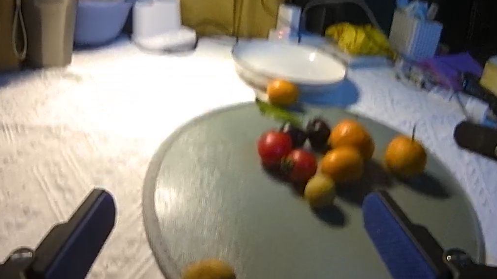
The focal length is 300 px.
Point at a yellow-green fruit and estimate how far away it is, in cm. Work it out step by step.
Location: (321, 191)
Edges: (307, 202), (332, 182)
Size in pixels = √((332 − 307)² + (202 − 182)²) = 32 px
Actual size ≈ 2.4 cm
Depth = focal length × actual size ÷ size in pixels = 300 × 2.4 ÷ 32 = 22.5 cm
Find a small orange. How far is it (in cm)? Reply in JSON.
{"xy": [282, 92], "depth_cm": 34.8}
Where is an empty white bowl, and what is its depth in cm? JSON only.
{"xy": [291, 68], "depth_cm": 47.7}
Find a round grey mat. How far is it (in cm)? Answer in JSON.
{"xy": [289, 273], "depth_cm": 16.7}
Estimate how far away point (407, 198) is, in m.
0.235
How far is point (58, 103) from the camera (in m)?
0.296
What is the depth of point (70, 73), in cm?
35.2
